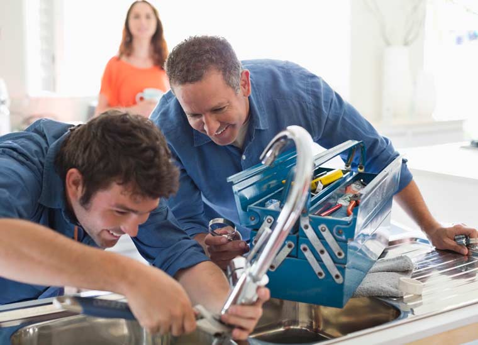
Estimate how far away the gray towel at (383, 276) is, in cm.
133.1
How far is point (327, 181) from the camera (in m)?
1.401
